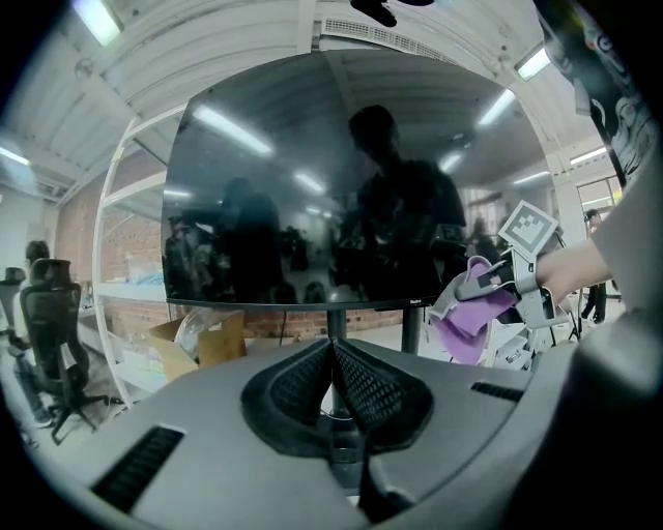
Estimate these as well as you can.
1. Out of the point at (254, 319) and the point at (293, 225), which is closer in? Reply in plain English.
The point at (293, 225) is nearer the lens.
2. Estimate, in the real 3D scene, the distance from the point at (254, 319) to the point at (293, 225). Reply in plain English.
I get 1140 mm.
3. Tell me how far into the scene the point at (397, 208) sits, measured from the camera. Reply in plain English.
Looks like 276 mm.
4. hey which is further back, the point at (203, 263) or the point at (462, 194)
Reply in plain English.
The point at (203, 263) is further.
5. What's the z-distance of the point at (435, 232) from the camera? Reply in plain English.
The point at (435, 232) sits about 274 mm away.
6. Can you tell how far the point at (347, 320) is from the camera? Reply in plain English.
Estimated at 1231 mm.
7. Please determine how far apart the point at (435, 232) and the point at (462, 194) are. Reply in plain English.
Estimated: 116 mm.
